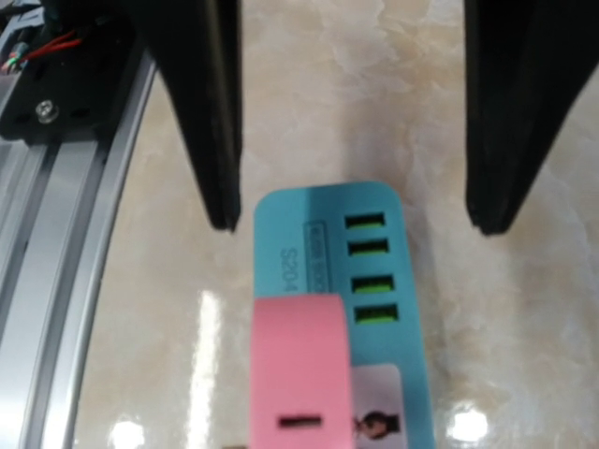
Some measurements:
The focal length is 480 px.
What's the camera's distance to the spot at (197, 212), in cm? 19.6 cm
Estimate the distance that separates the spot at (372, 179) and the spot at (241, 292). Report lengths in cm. 7.0 cm
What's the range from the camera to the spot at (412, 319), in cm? 13.4 cm
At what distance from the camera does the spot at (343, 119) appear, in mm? 209 mm
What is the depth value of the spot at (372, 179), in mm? 193 mm
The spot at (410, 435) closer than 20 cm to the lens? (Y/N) Y
